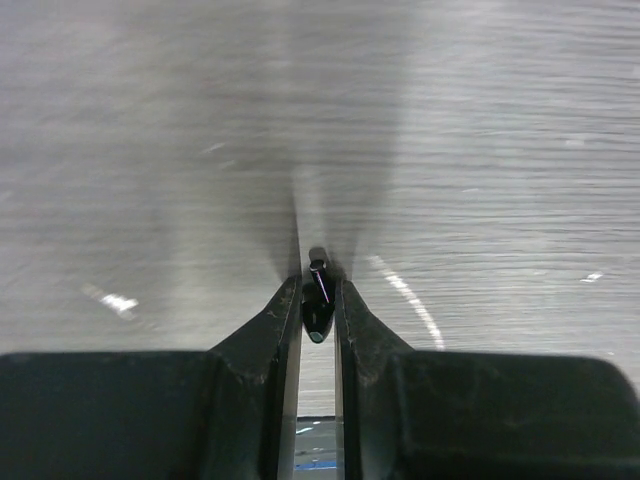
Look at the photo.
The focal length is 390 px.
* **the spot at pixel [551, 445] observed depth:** 1 inch
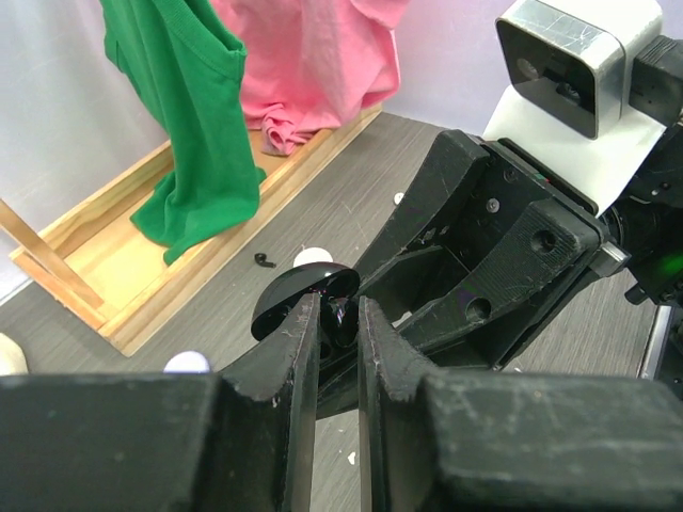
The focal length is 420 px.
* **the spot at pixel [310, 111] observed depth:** 27 inches
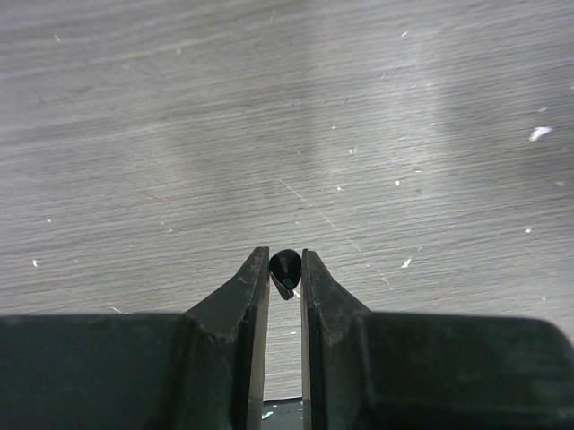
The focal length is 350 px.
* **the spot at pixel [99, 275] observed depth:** 9 inches
